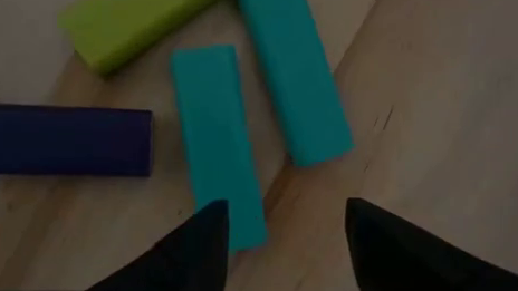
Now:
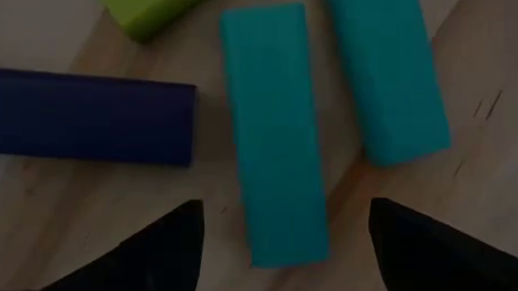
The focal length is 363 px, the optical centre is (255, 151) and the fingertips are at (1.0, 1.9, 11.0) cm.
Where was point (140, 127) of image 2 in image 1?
[107, 146]
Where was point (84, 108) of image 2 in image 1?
[60, 133]
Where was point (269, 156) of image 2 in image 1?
[212, 164]
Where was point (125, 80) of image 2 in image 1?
[93, 109]
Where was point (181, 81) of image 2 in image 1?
[139, 108]
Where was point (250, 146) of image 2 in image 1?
[196, 157]
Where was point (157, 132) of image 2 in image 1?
[121, 149]
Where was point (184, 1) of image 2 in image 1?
[139, 46]
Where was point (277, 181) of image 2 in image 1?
[219, 183]
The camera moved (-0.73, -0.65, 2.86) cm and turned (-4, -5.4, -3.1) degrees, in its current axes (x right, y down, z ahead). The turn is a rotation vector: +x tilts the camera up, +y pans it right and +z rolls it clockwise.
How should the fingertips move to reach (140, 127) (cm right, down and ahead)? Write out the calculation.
Same point in image 1: (107, 146)
Lens distortion: small
Without the rotation = (107, 146) rotated by (4, 5.4, 3.1) degrees = (146, 114)
Parallax in y = 114 - 127 = -13 px
Pixels from centre = 114 - 151 = -37 px
Depth = (focal length · move down - pixels from centre · move ahead) / parallax = (363 · (-0.65) - (-37) · 2.86) / (-13) = (-235.95 - (-105.82)) / (-13) = -130.13 / (-13) = 10.0 cm
Right of the camera = (x - centre x) · depth / focal length = (140 - 255) · 10.0 / 363 = -3.2 cm
Down from the camera = (y - centre y) · depth / focal length = (127 - 151) · 10.0 / 363 = -0.7 cm
From the fingertips = (right, down, depth) - fingertips = (-3.2, -0.7, 10.0) - (1.0, 1.9, 11.0) = (-4.2, -2.6, -1.0) cm
Would closing now pinch that exact spot? no
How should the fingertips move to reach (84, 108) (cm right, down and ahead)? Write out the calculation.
Same point in image 1: (60, 133)
Lens distortion: small
Without the rotation = (60, 133) rotated by (4, 5.4, 3.1) degrees = (103, 100)
Parallax in x = 103 - 84 = 19 px
Pixels from centre = 103 - 255 = -152 px
Depth = (focal length · move right - pixels from centre · move ahead) / parallax = (363 · (-0.73) - (-152) · 2.86) / 19 = (-264.99 - (-434.72)) / 19 = 169.73 / 19 = 8.9 cm
Right of the camera = (x - centre x) · depth / focal length = (84 - 255) · 8.9 / 363 = -4.2 cm
Down from the camera = (y - centre y) · depth / focal length = (108 - 151) · 8.9 / 363 = -1.1 cm
From the fingertips = (right, down, depth) - fingertips = (-4.2, -1.1, 8.9) - (1.0, 1.9, 11.0) = (-5.2, -3.0, -2.1) cm
Would closing now pinch that exact spot? no
